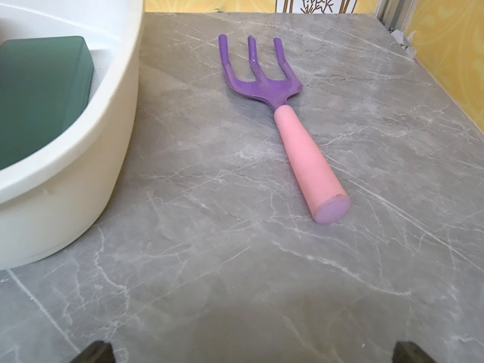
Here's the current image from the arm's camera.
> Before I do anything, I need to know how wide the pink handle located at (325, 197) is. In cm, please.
I'd say 2.3 centimeters.
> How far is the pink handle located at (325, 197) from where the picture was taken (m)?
Somewhere near 0.191 meters.
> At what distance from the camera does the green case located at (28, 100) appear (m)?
Close to 0.217 meters.
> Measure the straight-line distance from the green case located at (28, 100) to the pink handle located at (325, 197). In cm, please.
The distance is about 22.1 centimeters.
